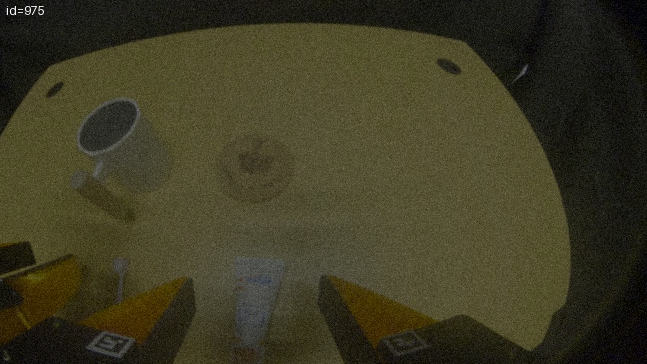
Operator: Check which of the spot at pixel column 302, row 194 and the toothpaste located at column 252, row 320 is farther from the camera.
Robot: the spot at pixel column 302, row 194
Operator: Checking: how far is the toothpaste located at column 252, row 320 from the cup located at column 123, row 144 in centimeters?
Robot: 21.5 centimetres
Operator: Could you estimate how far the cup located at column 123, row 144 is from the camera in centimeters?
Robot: 17.7 centimetres
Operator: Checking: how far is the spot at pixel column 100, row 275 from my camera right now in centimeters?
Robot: 20.0 centimetres
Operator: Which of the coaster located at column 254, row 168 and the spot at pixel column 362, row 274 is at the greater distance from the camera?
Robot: the coaster located at column 254, row 168
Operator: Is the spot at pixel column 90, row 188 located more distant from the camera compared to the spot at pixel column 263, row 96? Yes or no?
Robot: no
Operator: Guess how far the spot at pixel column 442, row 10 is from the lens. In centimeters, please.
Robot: 48.7 centimetres
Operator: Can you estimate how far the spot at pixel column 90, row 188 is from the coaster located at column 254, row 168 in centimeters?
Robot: 17.7 centimetres
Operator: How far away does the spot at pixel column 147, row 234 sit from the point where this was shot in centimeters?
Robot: 23.6 centimetres
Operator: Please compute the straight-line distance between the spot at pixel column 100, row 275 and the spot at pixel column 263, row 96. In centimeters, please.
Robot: 35.1 centimetres
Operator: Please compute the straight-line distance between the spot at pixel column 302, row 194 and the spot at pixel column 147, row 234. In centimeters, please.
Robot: 18.1 centimetres
